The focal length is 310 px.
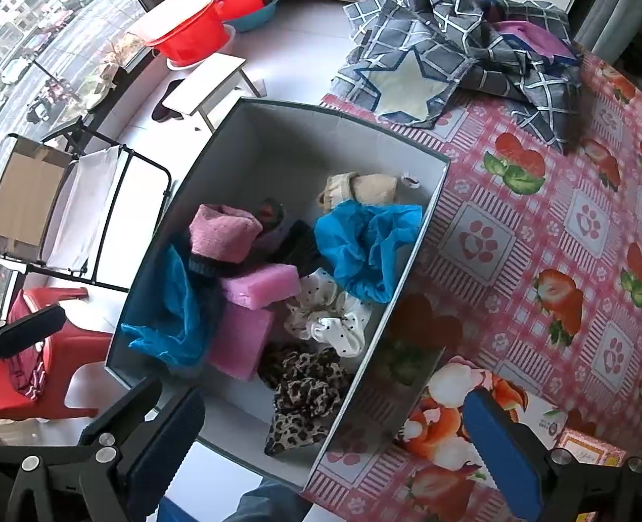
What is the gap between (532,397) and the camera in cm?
20.5

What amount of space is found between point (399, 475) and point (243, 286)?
243 mm

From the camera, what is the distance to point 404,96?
1.144ft

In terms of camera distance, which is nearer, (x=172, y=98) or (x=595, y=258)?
(x=595, y=258)

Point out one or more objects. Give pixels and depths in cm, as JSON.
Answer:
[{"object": "tabletop", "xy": [582, 216], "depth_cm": 29.3}]

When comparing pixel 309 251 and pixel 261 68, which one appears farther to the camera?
pixel 261 68

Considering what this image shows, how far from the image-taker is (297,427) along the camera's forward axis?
228 mm

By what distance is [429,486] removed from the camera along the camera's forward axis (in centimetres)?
24.9

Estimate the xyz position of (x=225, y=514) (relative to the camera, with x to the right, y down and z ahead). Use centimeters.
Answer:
(-32.4, 80.4, 72.9)

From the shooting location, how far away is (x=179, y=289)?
0.831 feet

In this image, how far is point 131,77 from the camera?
106.0 cm

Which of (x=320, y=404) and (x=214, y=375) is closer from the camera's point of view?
(x=320, y=404)

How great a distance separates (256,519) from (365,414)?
0.286 m

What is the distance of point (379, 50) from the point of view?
1.149 ft

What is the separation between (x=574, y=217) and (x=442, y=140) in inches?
7.64

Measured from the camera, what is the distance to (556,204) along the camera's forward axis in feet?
0.990

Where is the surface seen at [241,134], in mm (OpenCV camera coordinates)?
(-82, -133, 299)

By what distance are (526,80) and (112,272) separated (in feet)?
4.249
